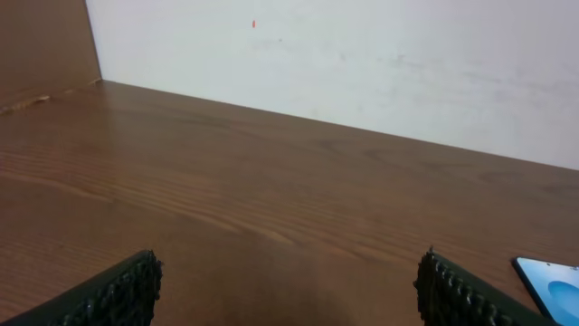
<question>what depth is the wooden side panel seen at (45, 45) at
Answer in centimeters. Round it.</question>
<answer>53 centimeters</answer>
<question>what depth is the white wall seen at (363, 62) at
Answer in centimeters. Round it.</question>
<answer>55 centimeters</answer>
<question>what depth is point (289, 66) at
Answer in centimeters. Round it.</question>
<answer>57 centimeters</answer>
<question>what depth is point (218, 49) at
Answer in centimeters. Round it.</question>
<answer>58 centimeters</answer>
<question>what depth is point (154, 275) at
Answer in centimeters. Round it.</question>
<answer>9 centimeters</answer>
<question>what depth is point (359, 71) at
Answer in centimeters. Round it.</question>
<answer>55 centimeters</answer>
